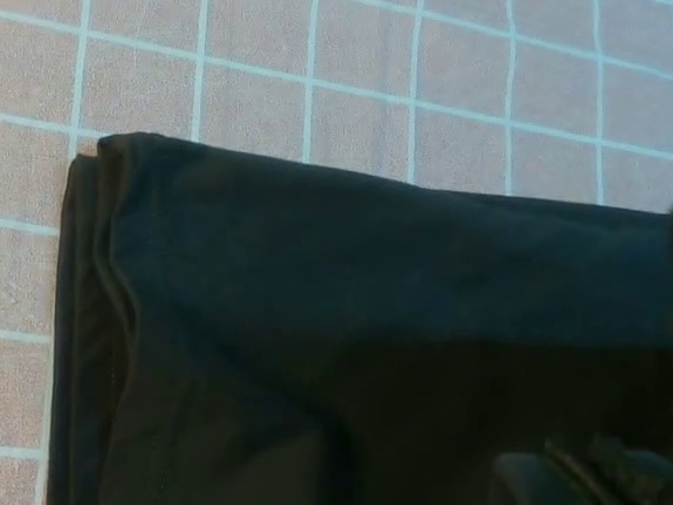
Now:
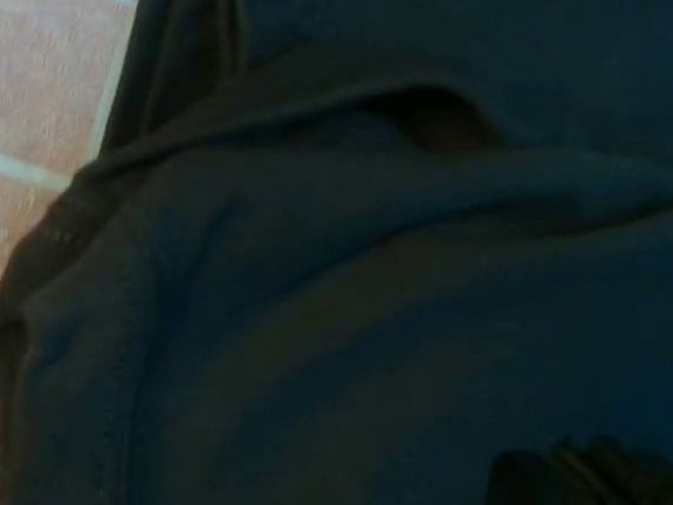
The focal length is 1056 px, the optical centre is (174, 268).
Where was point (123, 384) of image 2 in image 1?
out of view
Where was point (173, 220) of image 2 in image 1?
[99, 459]
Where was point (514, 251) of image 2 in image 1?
[316, 432]
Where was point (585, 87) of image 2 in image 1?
[337, 325]
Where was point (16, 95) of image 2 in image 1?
out of view
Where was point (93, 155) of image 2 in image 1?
[46, 434]
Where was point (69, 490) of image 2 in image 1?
out of view
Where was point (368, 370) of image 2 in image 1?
out of view
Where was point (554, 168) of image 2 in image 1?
[324, 376]
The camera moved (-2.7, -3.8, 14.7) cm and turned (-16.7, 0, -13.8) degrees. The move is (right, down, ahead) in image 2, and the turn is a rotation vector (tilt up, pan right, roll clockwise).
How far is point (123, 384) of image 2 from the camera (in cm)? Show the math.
Match in image 1: out of view, so can't triangulate
Depth by eye ≈ 21.6 cm
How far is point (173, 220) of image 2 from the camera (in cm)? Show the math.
Match in image 1: (99, 459)
Lens distortion: small
Corrected for the turn = (99, 459) rotated by (16.7, 0, 13.8) degrees = (93, 128)
Shift in y = 128 − 220 = -92 px
Pixels from centre = 128 − 268 = -140 px
Depth = (focal length × move down − pixels from centre × move ahead) / shift = (1056 × (-3.8) − (-140) × 14.7) / (-92) = (-4012.8 − (-2058)) / (-92) = -1954.8 / (-92) = 21.2 cm
